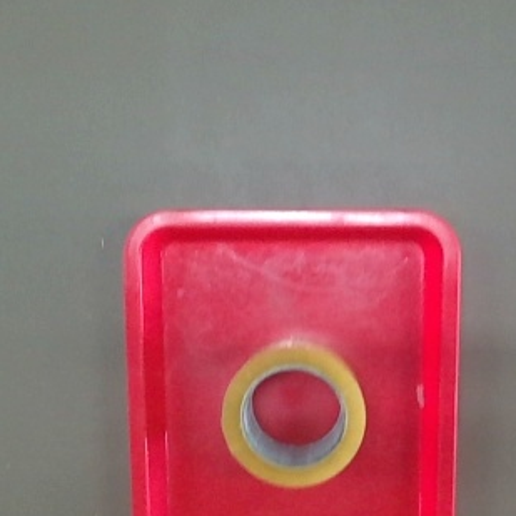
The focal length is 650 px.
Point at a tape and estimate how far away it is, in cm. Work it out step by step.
Location: (271, 460)
Endpoints: (293, 343), (293, 486)
Size in the image = 486 - 343 = 143 px
Real size ≈ 11.3 cm
Distance = focal length * real size / size in the image = 650 * 11.3 / 143 = 51.4 cm
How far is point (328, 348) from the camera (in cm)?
54.5
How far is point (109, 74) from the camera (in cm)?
52.2
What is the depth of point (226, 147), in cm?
52.8
